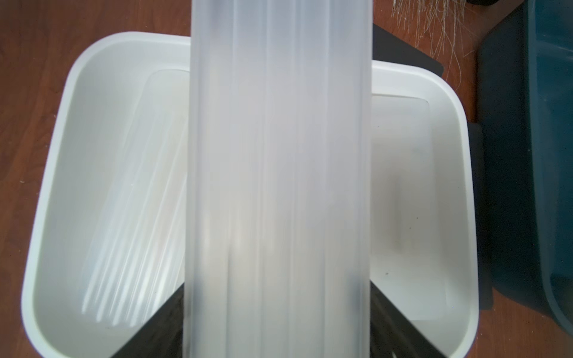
### which is nearer, the spot at (55, 82) or the spot at (143, 121)
(a) the spot at (143, 121)
(b) the spot at (55, 82)
a

### Please compute the straight-line distance between the spot at (439, 181) and the spot at (55, 82).
(a) 76.7 cm
(b) 13.7 cm
(c) 43.2 cm
(d) 24.4 cm
c

### quick check: the spot at (488, 148) or the spot at (117, 245) closer to cam?
(a) the spot at (117, 245)
(b) the spot at (488, 148)
a

